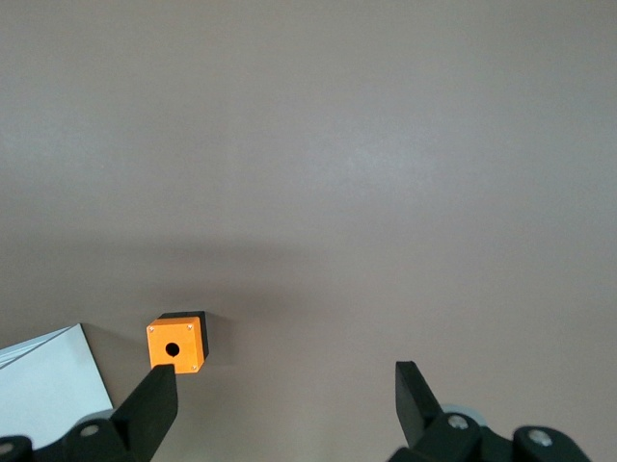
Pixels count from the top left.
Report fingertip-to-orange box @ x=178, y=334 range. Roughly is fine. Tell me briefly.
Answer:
About 449 millimetres straight-line.
